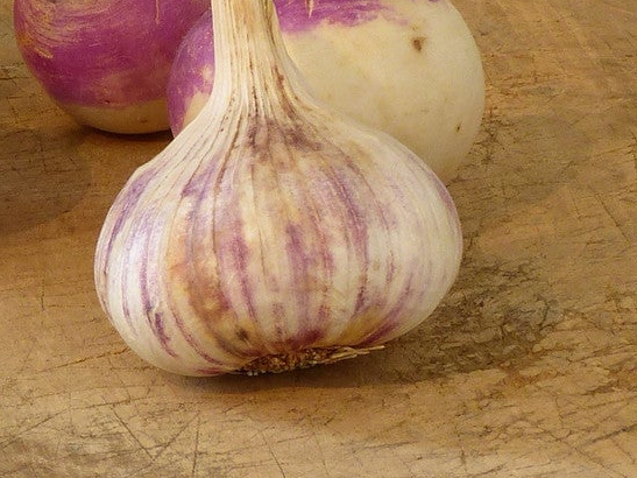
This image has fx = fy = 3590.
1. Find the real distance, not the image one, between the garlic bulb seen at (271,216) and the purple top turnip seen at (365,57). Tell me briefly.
My estimate is 6.2 centimetres.
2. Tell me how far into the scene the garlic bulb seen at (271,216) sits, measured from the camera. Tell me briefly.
I'd estimate 57.6 centimetres.
